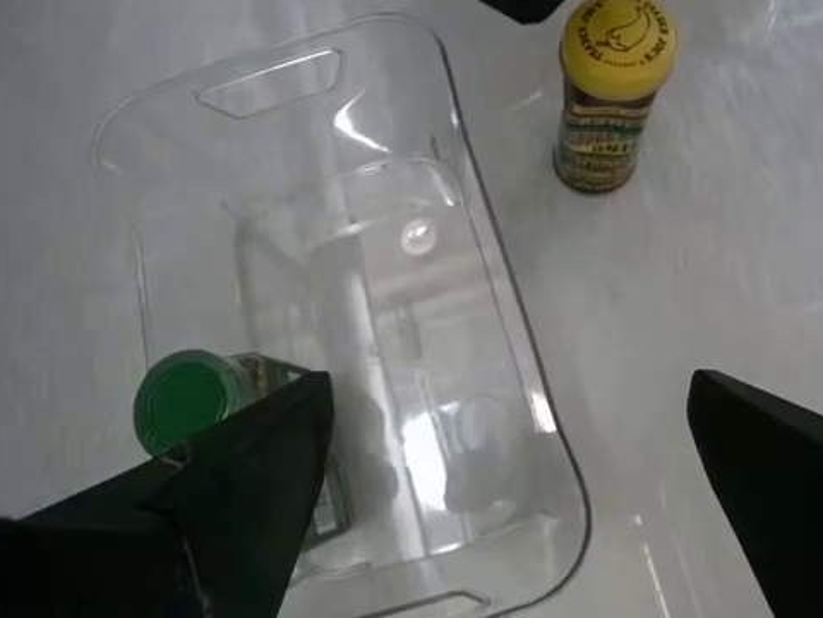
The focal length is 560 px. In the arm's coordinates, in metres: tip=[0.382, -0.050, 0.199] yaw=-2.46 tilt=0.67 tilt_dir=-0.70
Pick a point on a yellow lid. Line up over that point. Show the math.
Yellow lid: at (621, 35)
Going straight down, the gripper lands at: (546, 450)
Offset right in the picture ≈ 0.040 m
Offset up in the picture ≈ 0.162 m
Picture right, in the arm's axes = (cos(yaw), sin(yaw)) = (cos(-2.46), sin(-2.46)) = (-0.777, -0.630)
Picture up, in the arm's axes = (-sin(yaw), cos(yaw)) = (0.630, -0.777)
Move = offset right * picture right + offset up * picture up = 0.040 * (-0.777, -0.630) + 0.162 * (0.630, -0.777) = (0.071, -0.151) m
Target = tip + move = (0.382, -0.050) + (0.071, -0.151) = (0.453, -0.201) m
Length of the move = sqrt(0.071^2 + (-0.151)^2) = 0.167 m
Lined up already (within 0.02 m)? 0.167 >= 0.02, so no
